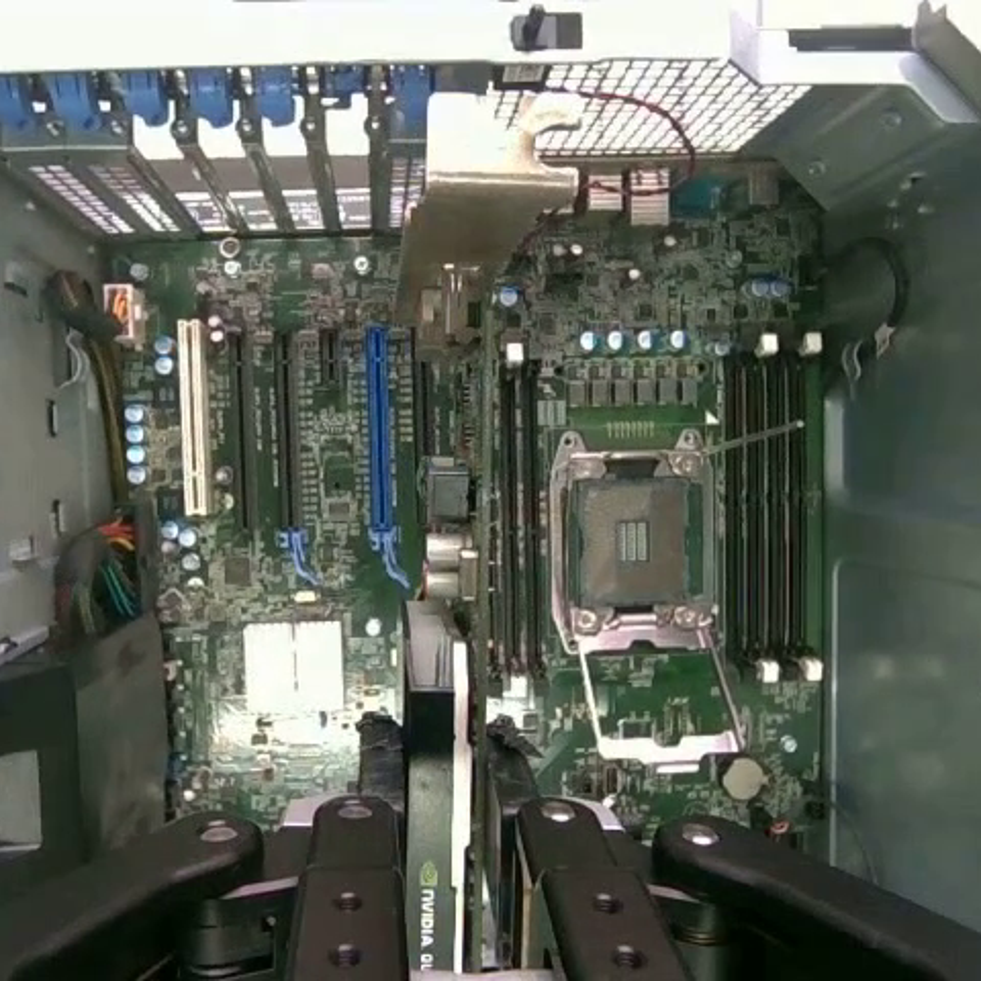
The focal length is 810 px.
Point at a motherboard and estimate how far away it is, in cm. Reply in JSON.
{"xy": [605, 448], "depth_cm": 36.9}
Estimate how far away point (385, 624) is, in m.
0.370
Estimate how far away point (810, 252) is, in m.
0.368
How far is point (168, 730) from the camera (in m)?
0.370
